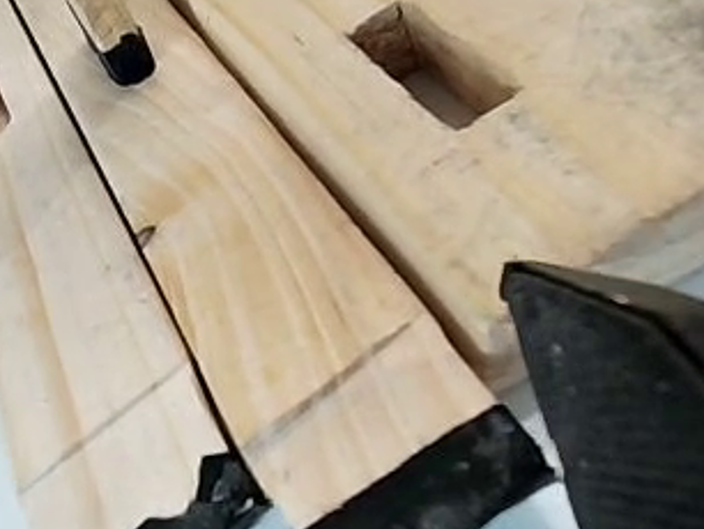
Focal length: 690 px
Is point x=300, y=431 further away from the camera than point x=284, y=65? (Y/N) N.
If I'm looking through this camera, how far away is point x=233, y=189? Estimated at 129 millimetres.
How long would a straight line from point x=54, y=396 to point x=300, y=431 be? About 44 millimetres, straight-line.
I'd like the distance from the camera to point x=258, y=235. Estimated at 122 millimetres.
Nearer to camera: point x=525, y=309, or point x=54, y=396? I'd say point x=525, y=309.
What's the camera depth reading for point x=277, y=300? About 115 millimetres.
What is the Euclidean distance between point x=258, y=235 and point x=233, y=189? Approximately 12 millimetres.
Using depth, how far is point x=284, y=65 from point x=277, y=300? approx 54 millimetres
